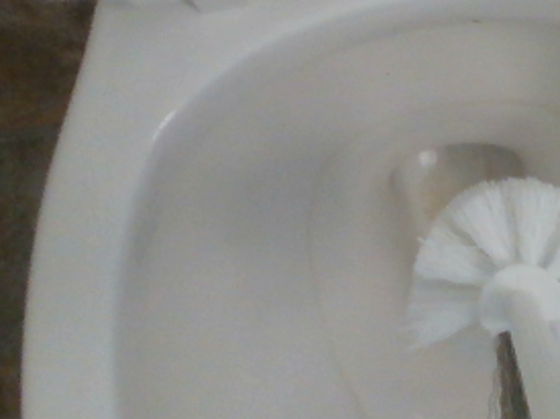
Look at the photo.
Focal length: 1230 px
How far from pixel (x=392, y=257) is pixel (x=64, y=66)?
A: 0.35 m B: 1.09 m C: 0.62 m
A
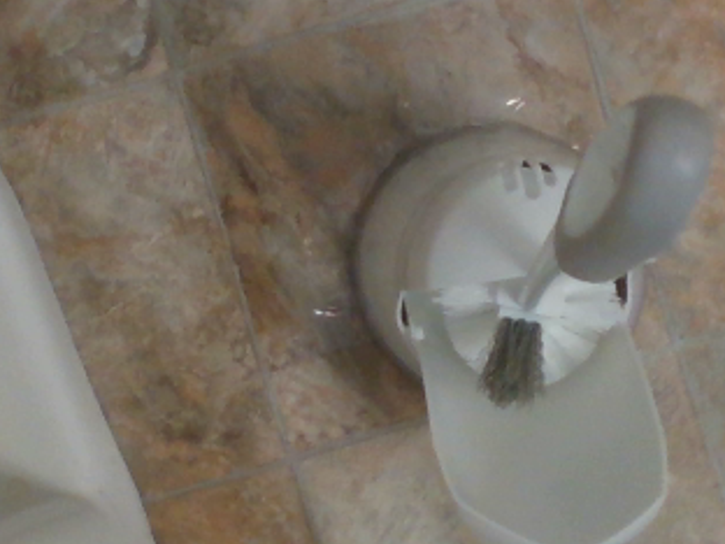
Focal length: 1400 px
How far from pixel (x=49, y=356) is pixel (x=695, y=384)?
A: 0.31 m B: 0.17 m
A
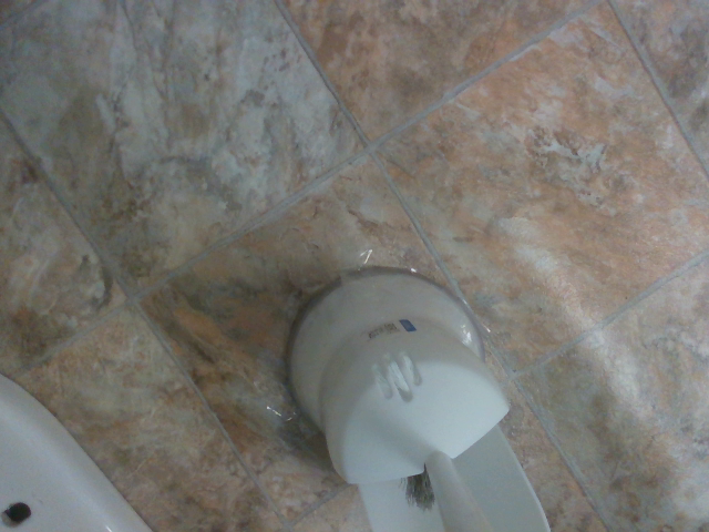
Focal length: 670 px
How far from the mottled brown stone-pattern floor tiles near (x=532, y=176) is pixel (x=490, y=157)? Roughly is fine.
0.03 m
